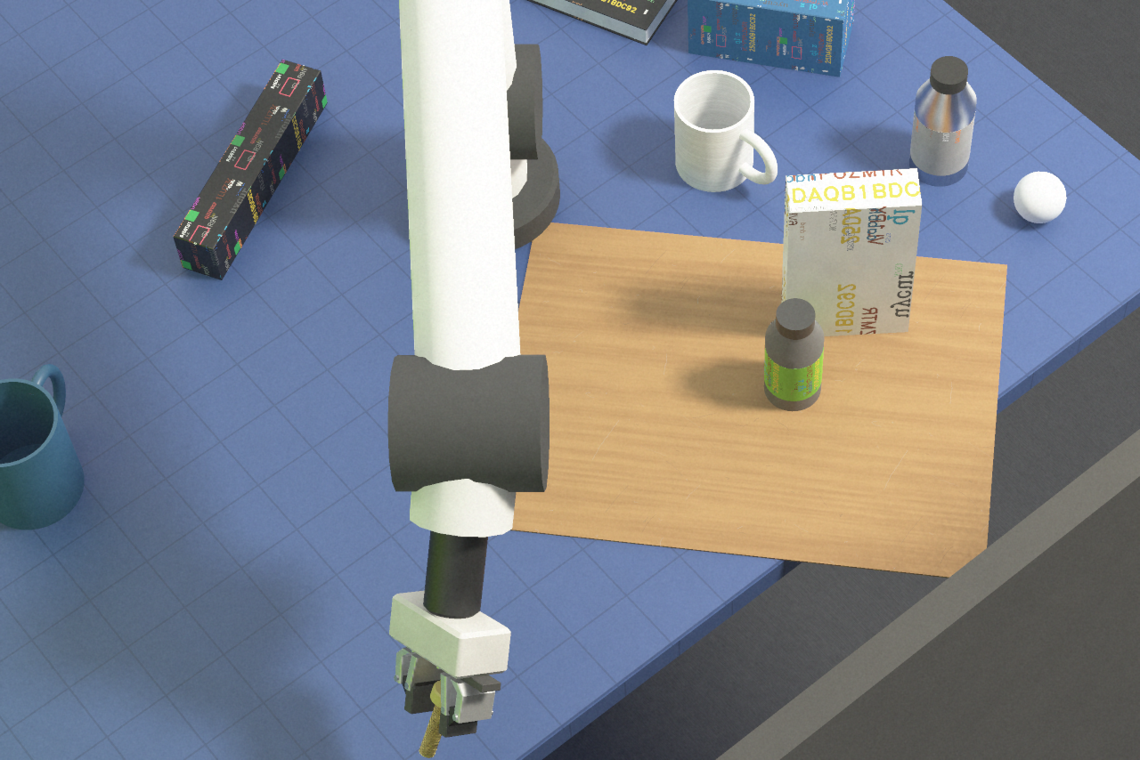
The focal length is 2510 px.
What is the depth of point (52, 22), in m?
2.267
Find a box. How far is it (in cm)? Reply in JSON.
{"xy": [250, 170], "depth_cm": 210.5}
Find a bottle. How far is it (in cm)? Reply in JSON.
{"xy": [793, 357], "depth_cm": 193.7}
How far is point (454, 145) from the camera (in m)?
1.716
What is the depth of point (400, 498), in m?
1.975
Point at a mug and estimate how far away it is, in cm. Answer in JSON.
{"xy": [718, 133], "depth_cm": 205.9}
